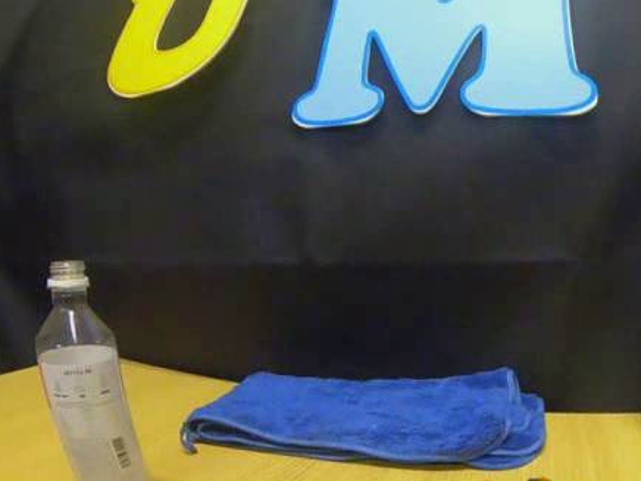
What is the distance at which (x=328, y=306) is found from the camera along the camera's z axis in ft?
1.830

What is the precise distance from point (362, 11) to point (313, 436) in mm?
555

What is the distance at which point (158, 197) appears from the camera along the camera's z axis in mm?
657

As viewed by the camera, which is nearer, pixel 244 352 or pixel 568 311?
pixel 568 311

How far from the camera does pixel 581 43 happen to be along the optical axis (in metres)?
0.444

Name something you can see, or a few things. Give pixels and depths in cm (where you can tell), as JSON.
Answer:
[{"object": "folded blue towel", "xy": [368, 415], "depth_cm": 43.3}, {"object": "bottle", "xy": [88, 415]}]

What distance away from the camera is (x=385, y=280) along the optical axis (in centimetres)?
52.6

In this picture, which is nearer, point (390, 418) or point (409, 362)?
point (390, 418)

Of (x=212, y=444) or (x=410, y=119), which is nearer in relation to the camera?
(x=212, y=444)

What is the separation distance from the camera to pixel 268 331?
1.960 feet

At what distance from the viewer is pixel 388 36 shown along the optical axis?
530 mm

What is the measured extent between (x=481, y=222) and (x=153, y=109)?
1.683 ft

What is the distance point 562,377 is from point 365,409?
223 millimetres

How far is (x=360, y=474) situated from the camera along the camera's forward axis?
364 mm

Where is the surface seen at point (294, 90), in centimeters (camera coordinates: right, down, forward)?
(-4.5, -21.0, 57.2)

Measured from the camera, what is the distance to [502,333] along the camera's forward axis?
474 millimetres

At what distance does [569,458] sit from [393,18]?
23.32 inches

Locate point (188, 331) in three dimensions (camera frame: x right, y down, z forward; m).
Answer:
(-0.201, 0.140, 0.663)
